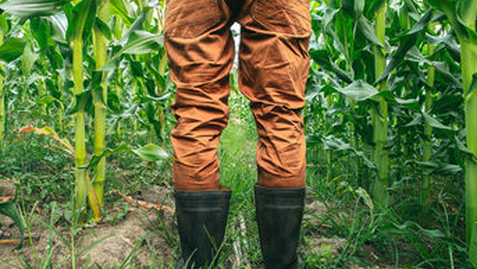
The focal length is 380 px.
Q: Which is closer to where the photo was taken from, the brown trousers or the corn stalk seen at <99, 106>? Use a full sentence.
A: Of the two, the brown trousers and the corn stalk seen at <99, 106>, the one nearest the camera is the brown trousers.
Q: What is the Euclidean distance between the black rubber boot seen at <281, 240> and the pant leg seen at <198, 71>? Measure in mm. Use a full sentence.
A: Going straight from the black rubber boot seen at <281, 240> to the pant leg seen at <198, 71> covers 519 millimeters.
